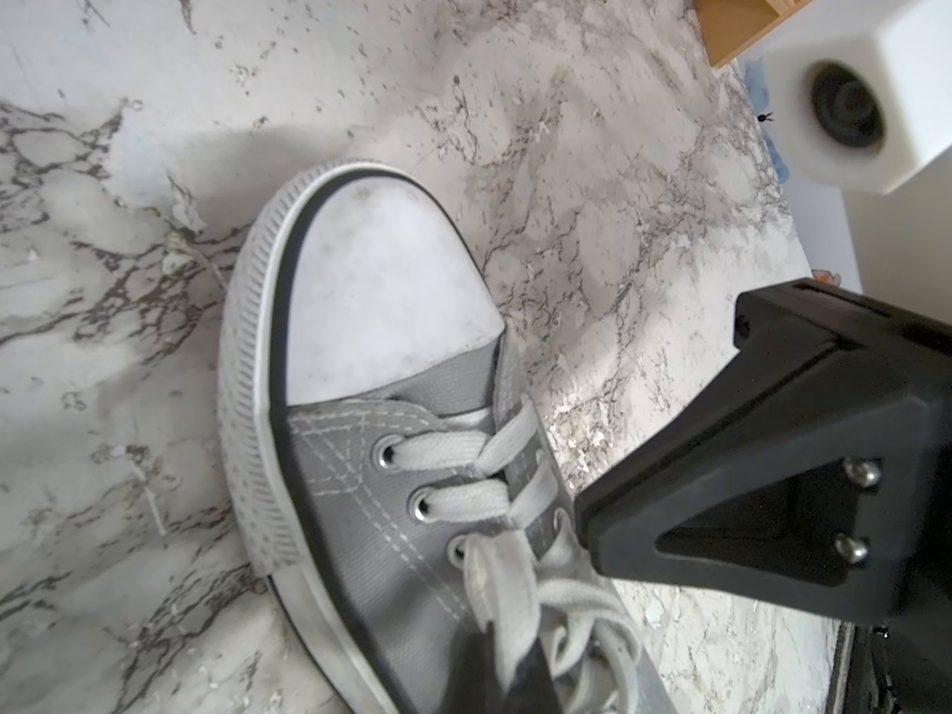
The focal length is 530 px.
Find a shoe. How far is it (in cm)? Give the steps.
Pixel: (400, 499)
Endpoints: (279, 599), (558, 474)
Size in pixels = √((558 - 279)² + (599 - 474)²) = 306 px
Real size ≈ 7.5 cm
Depth = focal length · real size / size in pixels = 530 · 7.5 / 306 = 13.0 cm
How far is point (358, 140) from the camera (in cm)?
18.6
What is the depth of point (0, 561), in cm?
10.4
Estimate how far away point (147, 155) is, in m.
0.137
